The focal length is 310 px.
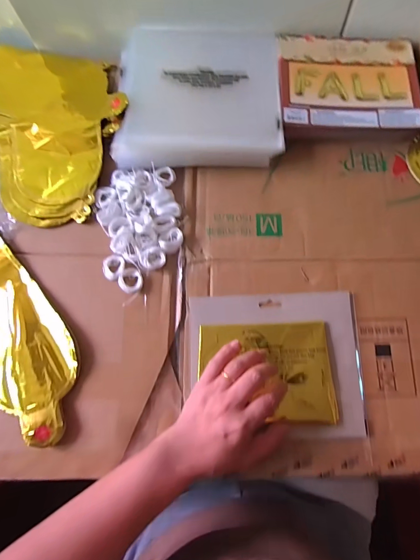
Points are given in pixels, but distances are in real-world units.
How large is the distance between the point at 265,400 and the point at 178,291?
0.546ft

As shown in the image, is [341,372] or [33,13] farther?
[33,13]

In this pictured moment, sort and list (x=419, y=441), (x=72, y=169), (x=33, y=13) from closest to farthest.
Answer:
(x=419, y=441) → (x=72, y=169) → (x=33, y=13)

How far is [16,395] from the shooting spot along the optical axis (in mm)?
367

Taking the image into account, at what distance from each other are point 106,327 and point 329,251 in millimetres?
289

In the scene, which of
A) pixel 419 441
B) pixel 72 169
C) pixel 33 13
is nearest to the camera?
pixel 419 441

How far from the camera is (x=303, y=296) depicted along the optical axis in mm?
372

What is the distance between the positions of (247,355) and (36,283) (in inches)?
10.74

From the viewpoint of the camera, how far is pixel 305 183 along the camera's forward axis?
425mm

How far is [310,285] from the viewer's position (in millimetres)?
377

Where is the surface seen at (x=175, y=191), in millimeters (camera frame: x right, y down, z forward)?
(-44, -117, 433)

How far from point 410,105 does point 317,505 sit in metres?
0.58

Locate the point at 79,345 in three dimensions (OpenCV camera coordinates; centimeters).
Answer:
(-14.9, 7.6, 37.2)

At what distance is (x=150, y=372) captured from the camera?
362 millimetres

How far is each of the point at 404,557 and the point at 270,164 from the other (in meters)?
0.81

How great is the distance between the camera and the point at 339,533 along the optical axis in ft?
1.37

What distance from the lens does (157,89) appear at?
17.97 inches

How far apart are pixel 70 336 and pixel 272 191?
1.017ft

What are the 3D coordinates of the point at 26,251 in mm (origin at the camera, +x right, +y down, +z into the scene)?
(-228, -35, 420)

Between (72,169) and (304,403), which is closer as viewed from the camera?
(304,403)

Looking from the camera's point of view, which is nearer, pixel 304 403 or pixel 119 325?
pixel 304 403

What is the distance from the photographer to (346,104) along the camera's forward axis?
431 millimetres

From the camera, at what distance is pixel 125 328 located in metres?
0.38
